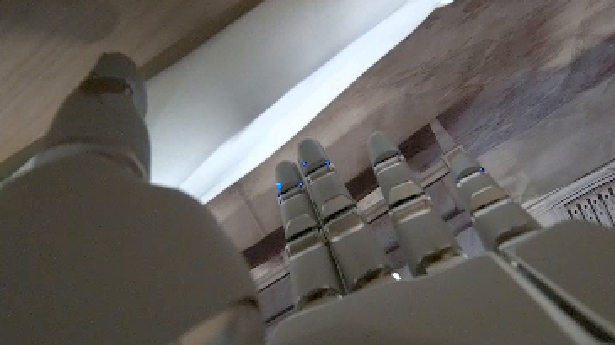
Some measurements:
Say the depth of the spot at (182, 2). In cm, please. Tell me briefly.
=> Estimated at 14.7cm.
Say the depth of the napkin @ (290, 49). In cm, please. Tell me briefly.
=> Estimated at 16.9cm.
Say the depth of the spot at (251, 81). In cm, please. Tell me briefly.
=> Estimated at 16.9cm.
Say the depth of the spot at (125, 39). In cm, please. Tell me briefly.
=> Estimated at 14.8cm.
